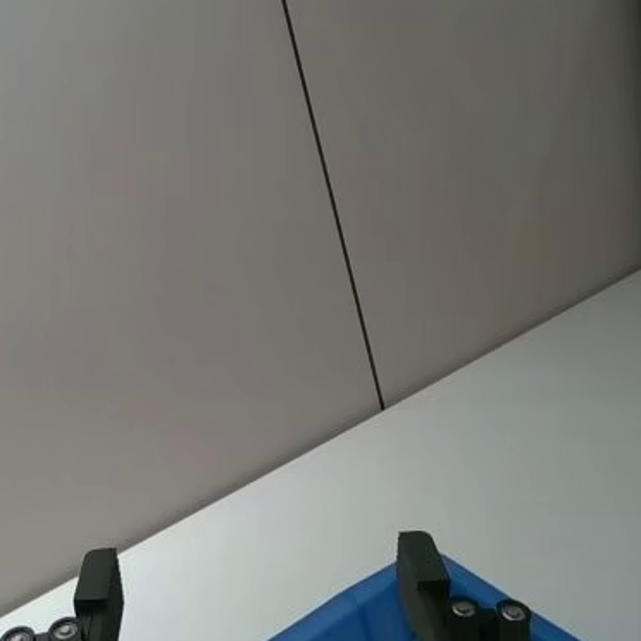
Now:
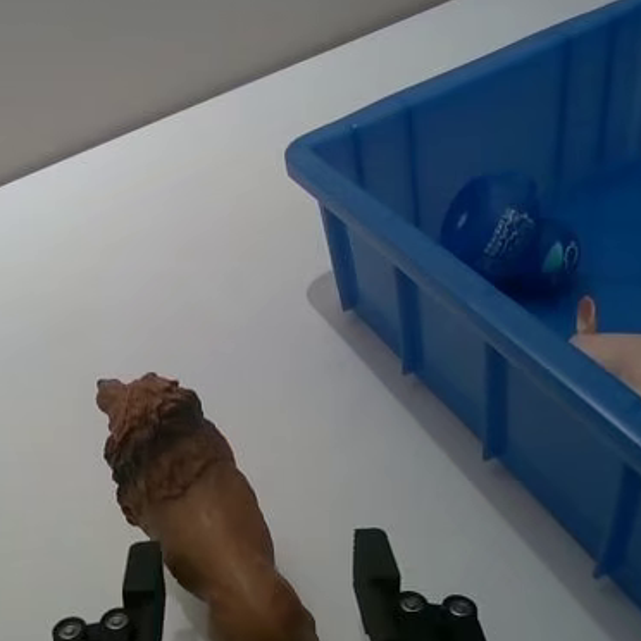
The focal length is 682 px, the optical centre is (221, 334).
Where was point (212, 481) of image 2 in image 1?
out of view
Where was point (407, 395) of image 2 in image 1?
out of view
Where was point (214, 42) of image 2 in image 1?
[108, 515]
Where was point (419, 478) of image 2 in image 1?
out of view
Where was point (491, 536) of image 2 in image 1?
out of view
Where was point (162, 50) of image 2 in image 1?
[61, 529]
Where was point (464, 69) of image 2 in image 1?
out of view
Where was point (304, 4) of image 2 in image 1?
[184, 473]
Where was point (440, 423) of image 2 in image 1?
out of view
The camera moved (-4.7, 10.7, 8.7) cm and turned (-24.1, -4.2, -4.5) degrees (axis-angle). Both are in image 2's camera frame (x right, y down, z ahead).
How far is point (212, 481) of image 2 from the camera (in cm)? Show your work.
In image 1: out of view, so can't triangulate
Estimated depth ≈ 16.2 cm
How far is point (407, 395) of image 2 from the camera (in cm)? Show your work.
In image 1: out of view, so can't triangulate
Estimated depth ≈ 23.9 cm
